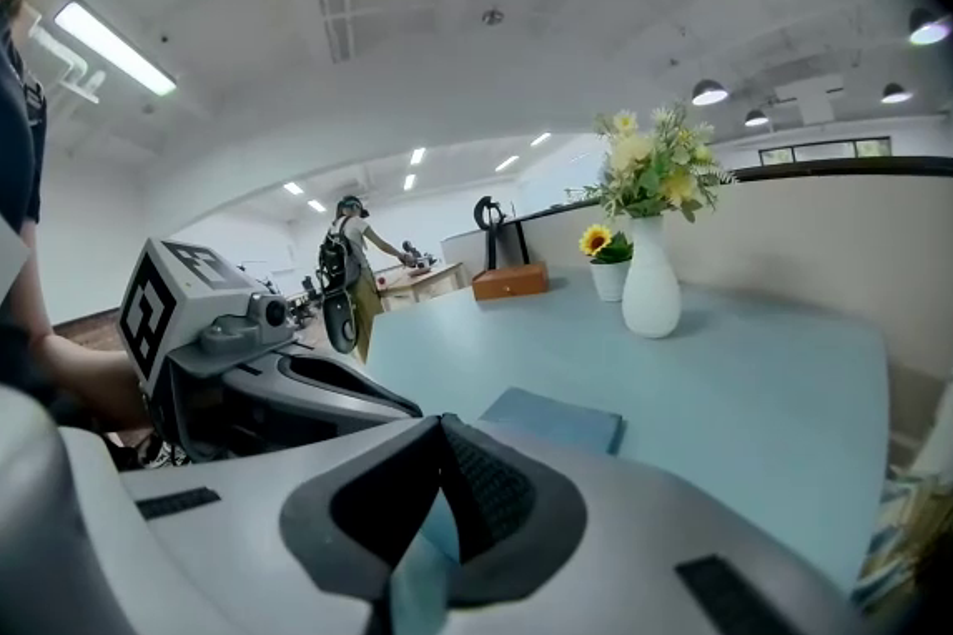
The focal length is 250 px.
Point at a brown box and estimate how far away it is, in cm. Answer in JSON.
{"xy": [524, 280], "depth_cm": 76.7}
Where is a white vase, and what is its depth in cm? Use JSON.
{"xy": [651, 291], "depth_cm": 33.2}
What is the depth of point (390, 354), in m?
0.596
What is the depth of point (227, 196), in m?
2.123
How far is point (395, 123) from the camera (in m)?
2.428
